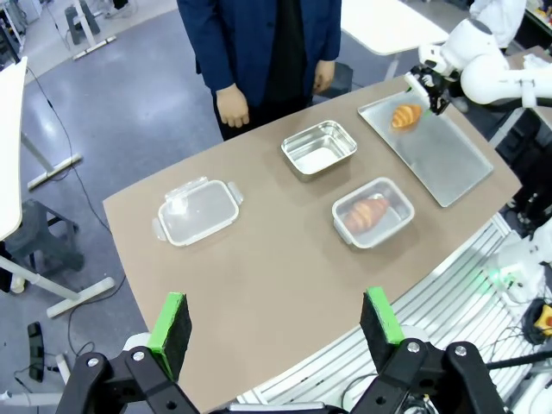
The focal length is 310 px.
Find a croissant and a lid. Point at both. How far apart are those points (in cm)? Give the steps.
Croissant: at (366, 213), depth ≈ 74.4 cm
Lid: at (198, 209), depth ≈ 76.0 cm
Offset in the image plane ≈ 41.4 cm
Depth offset = 76.0 − 74.4 = 1.6 cm
Straight-line distance = √(offset in the image plane² + depth offset²) = √(41.4² + 1.6²) = 41.4 cm
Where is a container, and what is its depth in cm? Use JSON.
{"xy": [399, 215], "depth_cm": 75.0}
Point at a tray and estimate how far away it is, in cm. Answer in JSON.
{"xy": [437, 151], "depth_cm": 88.4}
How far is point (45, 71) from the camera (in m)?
2.38
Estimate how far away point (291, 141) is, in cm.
82.0
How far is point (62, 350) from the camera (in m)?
1.36
